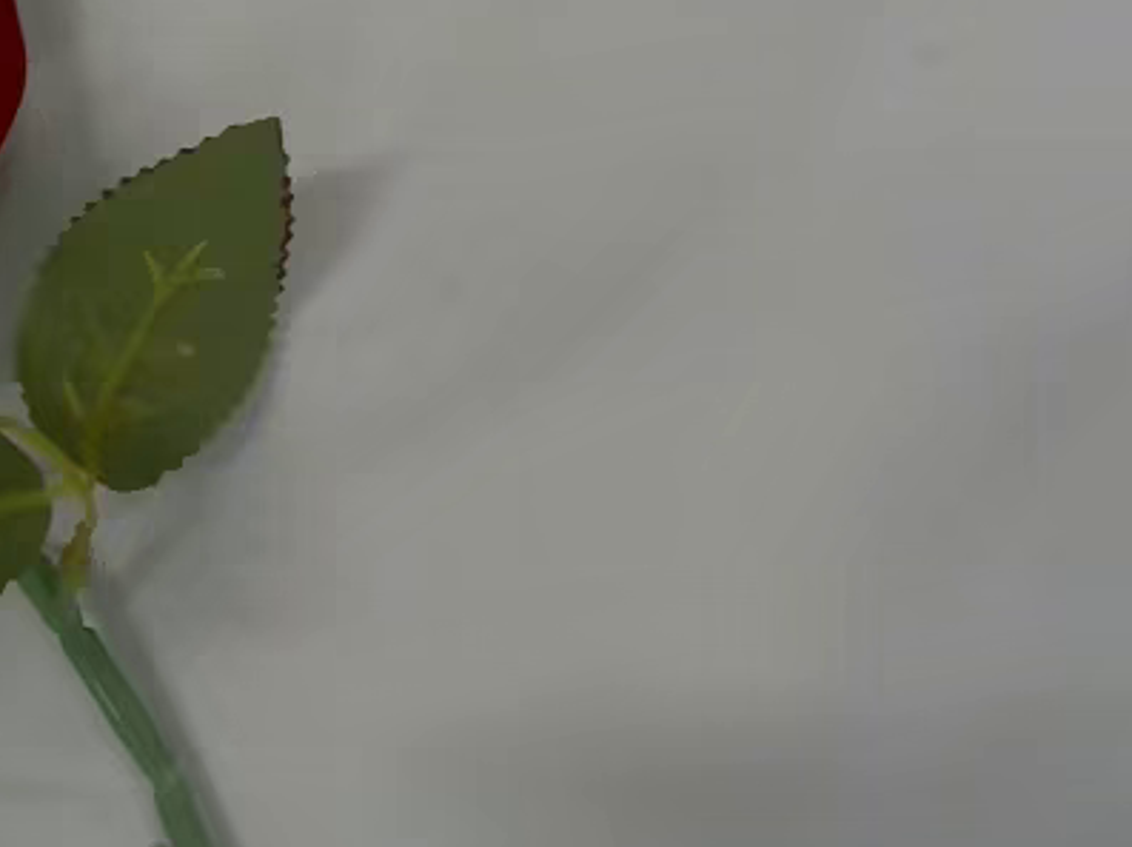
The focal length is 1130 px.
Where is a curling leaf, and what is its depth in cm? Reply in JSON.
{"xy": [161, 309], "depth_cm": 15.0}
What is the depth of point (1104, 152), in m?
0.152
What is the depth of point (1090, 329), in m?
0.158
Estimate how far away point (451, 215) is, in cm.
15.8
